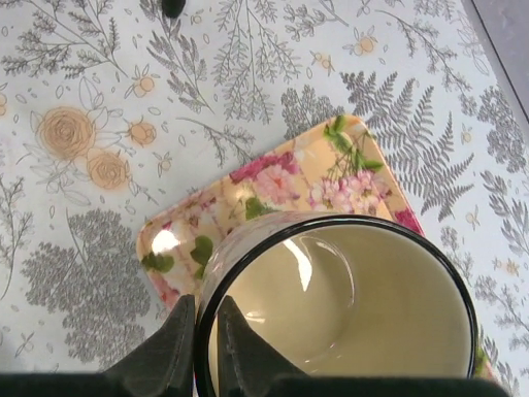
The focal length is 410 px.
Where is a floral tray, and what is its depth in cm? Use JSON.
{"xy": [331, 169], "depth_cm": 33.6}
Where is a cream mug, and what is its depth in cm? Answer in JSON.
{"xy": [350, 294], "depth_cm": 19.8}
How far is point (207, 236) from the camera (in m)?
0.316
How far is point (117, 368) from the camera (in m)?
0.081
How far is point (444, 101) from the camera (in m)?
0.361
